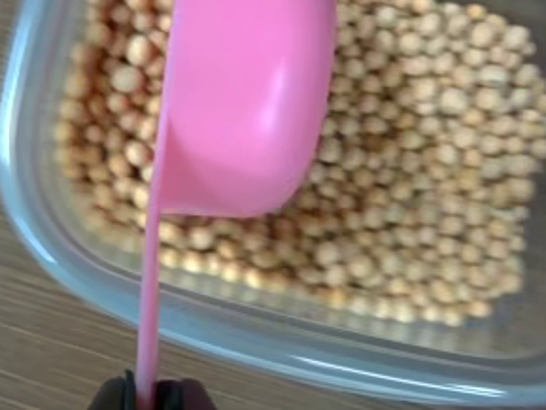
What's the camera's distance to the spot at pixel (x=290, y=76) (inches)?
4.8
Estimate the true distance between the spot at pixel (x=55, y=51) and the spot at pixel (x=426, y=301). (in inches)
4.8
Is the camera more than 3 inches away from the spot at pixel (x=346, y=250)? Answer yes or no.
yes
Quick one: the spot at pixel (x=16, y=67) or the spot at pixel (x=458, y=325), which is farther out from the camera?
spot at pixel (x=458, y=325)
